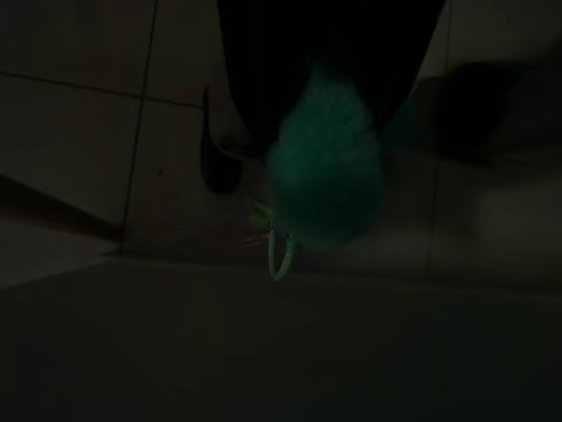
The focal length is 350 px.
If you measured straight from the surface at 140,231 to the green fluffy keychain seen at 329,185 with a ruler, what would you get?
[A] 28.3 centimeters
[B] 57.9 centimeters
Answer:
B
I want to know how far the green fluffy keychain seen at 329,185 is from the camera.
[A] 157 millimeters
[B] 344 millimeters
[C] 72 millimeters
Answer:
C
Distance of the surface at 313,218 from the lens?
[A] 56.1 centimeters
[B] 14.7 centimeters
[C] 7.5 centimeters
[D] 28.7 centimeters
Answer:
C
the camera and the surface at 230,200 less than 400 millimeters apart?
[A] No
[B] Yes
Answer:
A
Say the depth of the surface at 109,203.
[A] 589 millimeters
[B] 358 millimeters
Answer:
A
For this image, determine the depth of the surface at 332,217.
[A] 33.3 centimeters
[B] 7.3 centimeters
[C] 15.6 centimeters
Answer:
B
